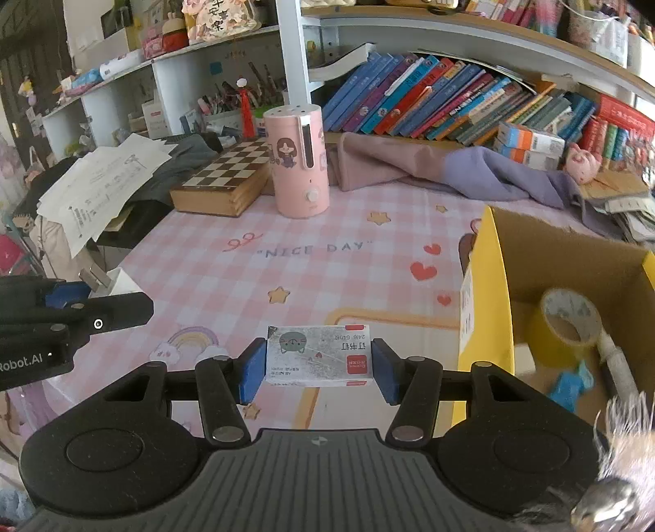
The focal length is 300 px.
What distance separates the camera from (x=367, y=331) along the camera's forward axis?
142mm

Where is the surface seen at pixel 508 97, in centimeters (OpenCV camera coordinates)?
(40.1, -36.6, 46.9)

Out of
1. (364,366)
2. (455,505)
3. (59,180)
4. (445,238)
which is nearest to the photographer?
(455,505)

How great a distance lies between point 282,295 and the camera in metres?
0.36

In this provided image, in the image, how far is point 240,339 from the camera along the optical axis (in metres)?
0.32

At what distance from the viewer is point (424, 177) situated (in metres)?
0.50

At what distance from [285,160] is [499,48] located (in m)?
0.66

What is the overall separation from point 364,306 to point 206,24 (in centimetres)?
61.3

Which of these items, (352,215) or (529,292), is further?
(352,215)

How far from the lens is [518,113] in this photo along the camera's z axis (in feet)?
1.55

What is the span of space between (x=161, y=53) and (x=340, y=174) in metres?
0.61

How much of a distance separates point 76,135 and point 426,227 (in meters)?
1.34

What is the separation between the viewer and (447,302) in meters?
0.33

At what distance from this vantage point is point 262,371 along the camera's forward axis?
0.387 feet

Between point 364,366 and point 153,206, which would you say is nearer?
point 364,366

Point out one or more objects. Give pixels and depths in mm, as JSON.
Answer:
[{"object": "small box", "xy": [319, 355], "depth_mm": 136}]

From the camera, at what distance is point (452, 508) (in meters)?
0.04

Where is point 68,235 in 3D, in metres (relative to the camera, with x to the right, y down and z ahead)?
(-0.558, -0.084, 0.518)
